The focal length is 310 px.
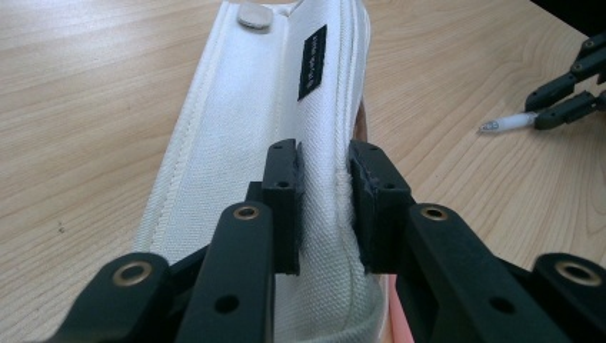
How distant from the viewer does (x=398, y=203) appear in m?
0.081

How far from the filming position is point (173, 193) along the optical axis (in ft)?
0.531

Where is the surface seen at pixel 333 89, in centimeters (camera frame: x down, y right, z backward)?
(-3.4, 1.2, -12.6)

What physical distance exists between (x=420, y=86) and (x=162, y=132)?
21.3 centimetres

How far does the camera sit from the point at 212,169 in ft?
0.556

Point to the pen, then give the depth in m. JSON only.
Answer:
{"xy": [508, 125], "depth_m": 0.266}

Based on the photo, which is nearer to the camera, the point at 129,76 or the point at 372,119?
the point at 129,76

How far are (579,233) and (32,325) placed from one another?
0.323 meters

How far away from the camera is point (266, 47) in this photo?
0.745 feet

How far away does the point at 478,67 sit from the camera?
0.312 meters

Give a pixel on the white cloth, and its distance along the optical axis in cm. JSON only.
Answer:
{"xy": [245, 107], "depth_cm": 19.2}

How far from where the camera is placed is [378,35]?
0.984 ft

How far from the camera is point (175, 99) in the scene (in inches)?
7.80

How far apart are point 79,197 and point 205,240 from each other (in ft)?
0.219

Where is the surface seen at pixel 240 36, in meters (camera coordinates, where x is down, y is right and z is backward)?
(-0.100, -0.046, -0.228)

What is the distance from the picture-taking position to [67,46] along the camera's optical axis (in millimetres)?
200

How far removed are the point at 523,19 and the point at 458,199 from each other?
34.7 centimetres

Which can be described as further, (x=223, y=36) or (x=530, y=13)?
(x=530, y=13)

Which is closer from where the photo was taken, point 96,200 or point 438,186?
point 96,200
